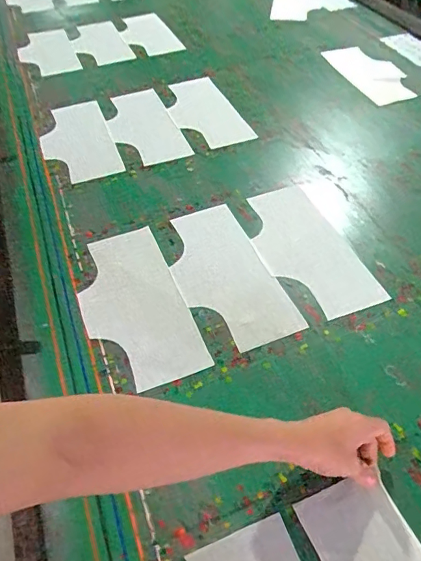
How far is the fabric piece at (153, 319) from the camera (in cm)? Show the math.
Opposite edges: (100, 240), (166, 384)
Actual size ≈ 25.2 cm
Size in the image = √((166 - 100)² + (384 - 240)²) = 158 px
Focal length ≈ 460 px
Distance = focal length × actual size / size in the image = 460 × 25.2 / 158 = 73.4 cm
